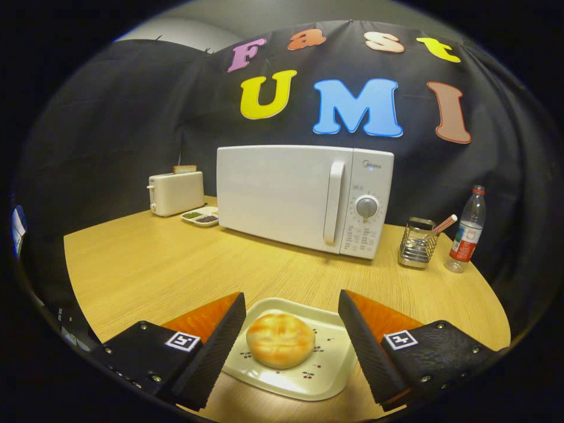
Prompt: Does the gap between the lens and the bun at <281, 340> exceed 6.7 cm? Format: JSON
Response: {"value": true}

Prompt: Distance, point <148, 236> to the bun at <281, 340> in centimeters? Round it. Format: JSON
Response: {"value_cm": 51}

Prompt: How far away from the viewer does point <157, 219> sit in centimeters? Round it. Format: JSON
Response: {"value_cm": 59}

Prompt: the depth at point <280, 237> in centimeters? Round it. Format: JSON
Response: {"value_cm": 43}

Prompt: From where this photo was taken, how far away is point <416, 224> in centimeters? Round it. Format: JSON
Response: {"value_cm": 36}

Prompt: What's the distance from my viewpoint to point <335, 97> in centimeters? Round it. Format: JSON
Response: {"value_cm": 61}

Prompt: Is it more than 20 cm from the camera to point <308, 151>? Format: JSON
Response: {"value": true}

Prompt: What's the range from the camera to point <148, 236> in centimeters? Round it. Format: JSON
Response: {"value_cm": 46}

